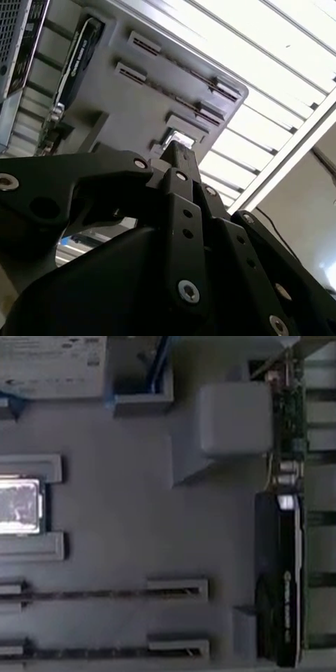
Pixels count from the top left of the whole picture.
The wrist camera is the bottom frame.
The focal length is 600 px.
Checking: how far is the processor chip at (11,502) from the grey holder at (88,481)?

0.050 m

Checking: how far is the expansion card at (279,588) from the hard drive at (42,345)?

0.166 m

Checking: how far is the surface at (253,490) from the surface at (327,427)?

0.065 m

